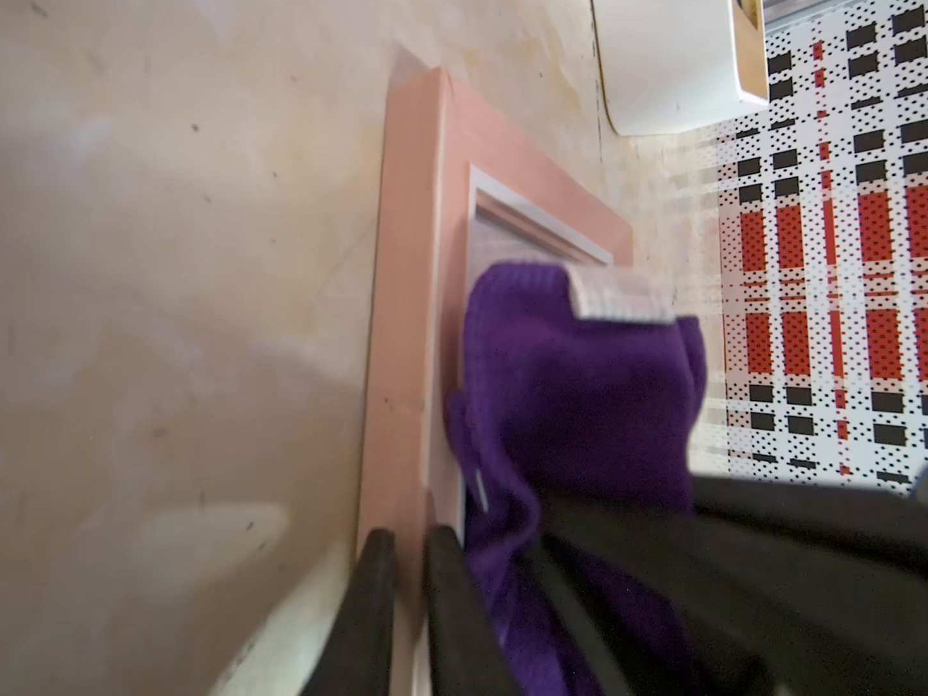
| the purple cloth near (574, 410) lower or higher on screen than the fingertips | higher |
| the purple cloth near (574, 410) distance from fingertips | 2 inches |
